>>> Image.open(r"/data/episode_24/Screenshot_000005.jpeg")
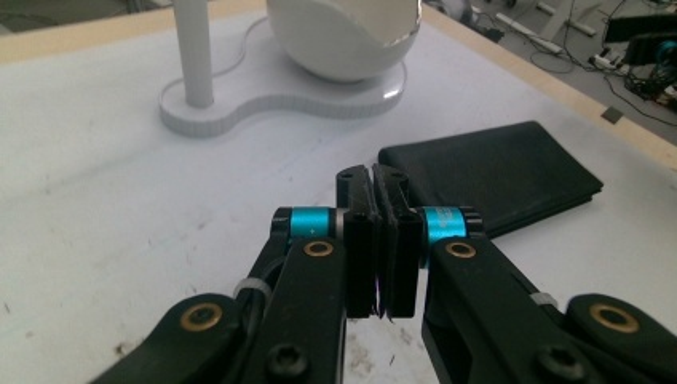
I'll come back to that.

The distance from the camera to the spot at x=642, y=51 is 318 mm.
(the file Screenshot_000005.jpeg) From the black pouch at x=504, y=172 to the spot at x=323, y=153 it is 148 mm.
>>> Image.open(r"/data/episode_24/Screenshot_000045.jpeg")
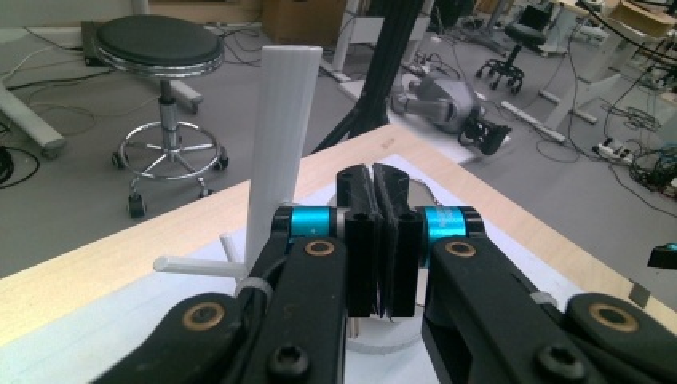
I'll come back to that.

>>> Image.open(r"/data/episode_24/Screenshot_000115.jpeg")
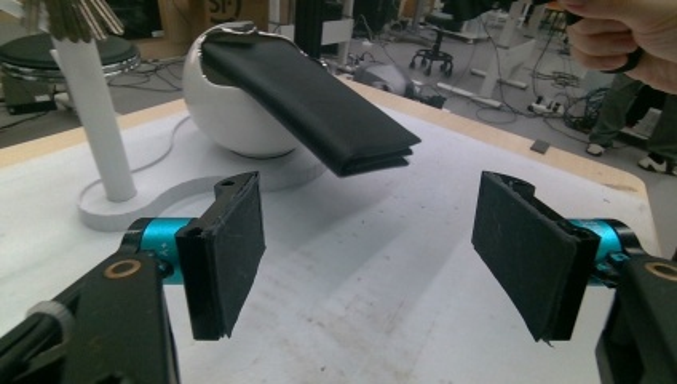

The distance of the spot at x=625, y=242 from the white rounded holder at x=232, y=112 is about 262 mm.
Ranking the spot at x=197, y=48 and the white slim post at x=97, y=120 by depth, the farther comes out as the spot at x=197, y=48.
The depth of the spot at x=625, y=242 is 77 mm.
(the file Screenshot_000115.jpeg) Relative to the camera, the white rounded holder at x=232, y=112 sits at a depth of 278 mm.
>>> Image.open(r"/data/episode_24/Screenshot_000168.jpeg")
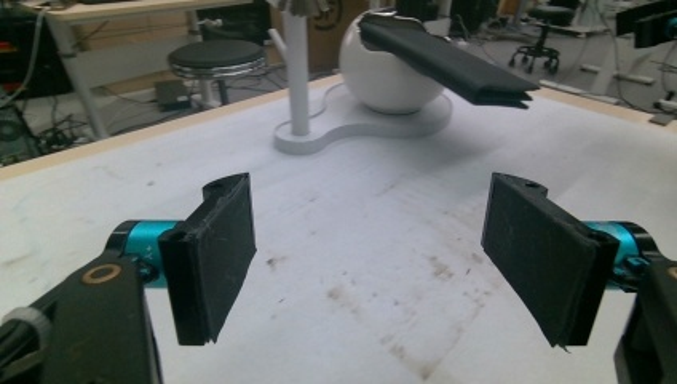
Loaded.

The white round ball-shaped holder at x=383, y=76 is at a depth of 369 mm.
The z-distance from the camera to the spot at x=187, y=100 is 2055 mm.
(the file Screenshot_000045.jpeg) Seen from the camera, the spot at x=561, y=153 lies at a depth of 2175 mm.
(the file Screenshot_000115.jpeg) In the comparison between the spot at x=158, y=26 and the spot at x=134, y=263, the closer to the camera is the spot at x=134, y=263.
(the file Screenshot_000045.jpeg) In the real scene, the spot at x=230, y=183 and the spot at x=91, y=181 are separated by 455 mm, point to point.
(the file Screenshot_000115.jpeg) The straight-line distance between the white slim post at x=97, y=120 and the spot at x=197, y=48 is 101 mm.
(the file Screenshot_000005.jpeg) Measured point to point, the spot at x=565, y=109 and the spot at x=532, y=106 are 53 mm apart.
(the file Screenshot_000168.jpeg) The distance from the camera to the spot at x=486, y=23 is 3707 mm.
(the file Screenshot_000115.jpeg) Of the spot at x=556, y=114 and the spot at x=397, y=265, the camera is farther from the spot at x=556, y=114.
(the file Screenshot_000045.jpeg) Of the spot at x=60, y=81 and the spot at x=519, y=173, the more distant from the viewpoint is the spot at x=519, y=173.
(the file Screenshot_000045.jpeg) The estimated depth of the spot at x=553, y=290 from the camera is 417 mm.
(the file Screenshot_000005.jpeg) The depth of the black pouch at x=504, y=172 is 282 mm.
